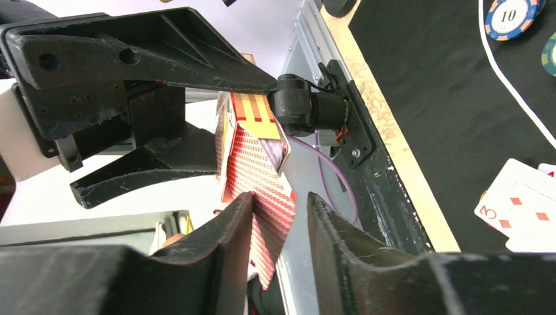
Measured from the camera, the surface at (79, 227) is 91.5 in away.
Going straight from the surface at (52, 130) to the surface at (436, 76) covers 14.2 in.
Relative to the camera, the surface at (436, 76) sits at a depth of 12.9 in.
The distance from the camera to the surface at (327, 16) is 21.4 in.
Measured from the camera, the closer of the surface at (538, 149) and the surface at (200, 249) is the surface at (200, 249).
The distance of the surface at (327, 16) from the surface at (475, 109) is about 14.1 in.
From the viewpoint of this photo, the surface at (475, 109) is 11.3 in away.
The depth of the surface at (52, 130) is 6.1 in.
